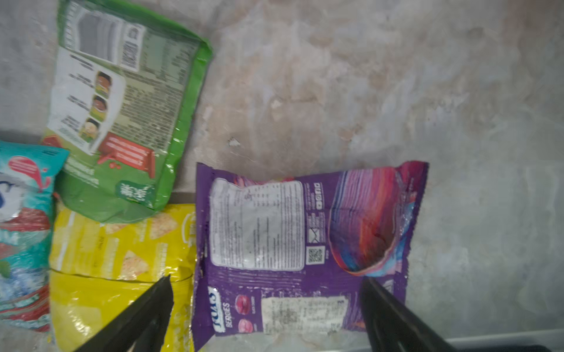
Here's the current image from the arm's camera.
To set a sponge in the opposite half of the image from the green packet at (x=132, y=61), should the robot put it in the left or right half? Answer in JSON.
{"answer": "right"}
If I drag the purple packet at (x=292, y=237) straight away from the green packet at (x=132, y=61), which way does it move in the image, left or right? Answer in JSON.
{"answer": "right"}
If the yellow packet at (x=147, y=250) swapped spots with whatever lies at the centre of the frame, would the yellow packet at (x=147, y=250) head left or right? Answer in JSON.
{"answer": "right"}
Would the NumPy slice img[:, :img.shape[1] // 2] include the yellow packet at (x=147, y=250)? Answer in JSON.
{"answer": "yes"}
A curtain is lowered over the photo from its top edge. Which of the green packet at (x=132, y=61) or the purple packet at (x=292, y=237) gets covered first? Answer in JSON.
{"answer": "the green packet"}
